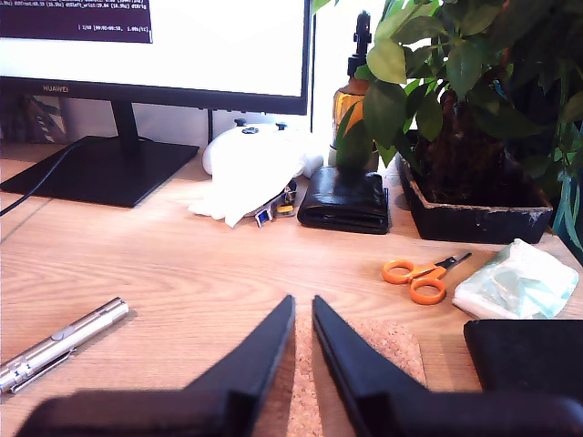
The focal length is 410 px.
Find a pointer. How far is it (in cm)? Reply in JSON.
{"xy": [63, 341], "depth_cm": 28.1}
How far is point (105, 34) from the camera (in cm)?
41.3
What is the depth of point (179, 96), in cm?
42.6
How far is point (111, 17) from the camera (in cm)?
40.4
